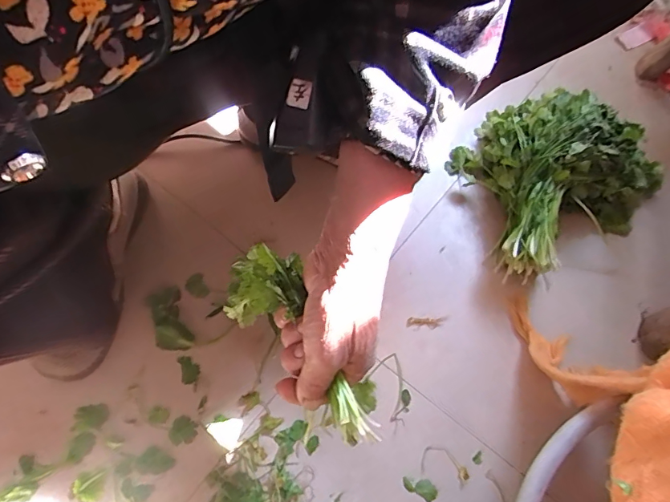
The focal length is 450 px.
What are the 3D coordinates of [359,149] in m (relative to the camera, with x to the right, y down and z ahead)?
(0.014, -0.058, 0.258)

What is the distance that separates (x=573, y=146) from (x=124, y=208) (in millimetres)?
466

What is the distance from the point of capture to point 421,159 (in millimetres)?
245

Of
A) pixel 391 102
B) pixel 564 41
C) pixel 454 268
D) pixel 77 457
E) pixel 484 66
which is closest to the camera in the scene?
pixel 391 102

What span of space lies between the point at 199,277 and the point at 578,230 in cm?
42.6

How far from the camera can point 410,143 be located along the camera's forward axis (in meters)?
0.238

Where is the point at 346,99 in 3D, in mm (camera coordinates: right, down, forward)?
(6, -82, 241)

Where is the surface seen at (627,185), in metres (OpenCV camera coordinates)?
(0.316, -0.070, 0.482)

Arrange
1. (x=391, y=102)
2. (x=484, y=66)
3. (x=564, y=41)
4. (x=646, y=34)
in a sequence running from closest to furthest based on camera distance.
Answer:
(x=391, y=102) < (x=484, y=66) < (x=564, y=41) < (x=646, y=34)

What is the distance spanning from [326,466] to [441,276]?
0.228 m

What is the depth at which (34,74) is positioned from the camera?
0.149 meters

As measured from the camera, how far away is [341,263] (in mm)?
264

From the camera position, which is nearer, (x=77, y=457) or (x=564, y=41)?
(x=564, y=41)

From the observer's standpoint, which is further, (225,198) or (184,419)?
(225,198)

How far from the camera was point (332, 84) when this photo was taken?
0.810ft

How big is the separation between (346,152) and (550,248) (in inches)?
10.69

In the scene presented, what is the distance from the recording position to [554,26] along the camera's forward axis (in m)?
0.367

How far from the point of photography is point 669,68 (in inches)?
24.71

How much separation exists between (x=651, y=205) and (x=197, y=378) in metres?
0.545

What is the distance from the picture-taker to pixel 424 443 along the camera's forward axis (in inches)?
16.19

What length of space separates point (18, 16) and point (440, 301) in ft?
1.368

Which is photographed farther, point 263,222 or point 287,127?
point 263,222

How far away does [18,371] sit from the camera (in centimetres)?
42.5
